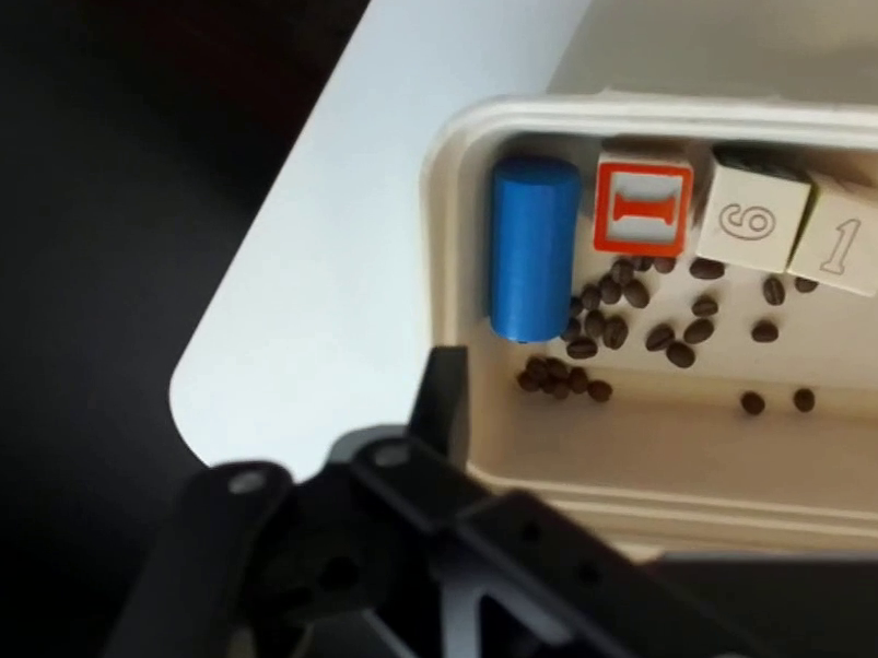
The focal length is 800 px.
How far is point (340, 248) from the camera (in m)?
0.315
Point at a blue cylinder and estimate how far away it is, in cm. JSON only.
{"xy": [537, 184], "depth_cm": 25.9}
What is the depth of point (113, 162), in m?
0.592
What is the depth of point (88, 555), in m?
0.776
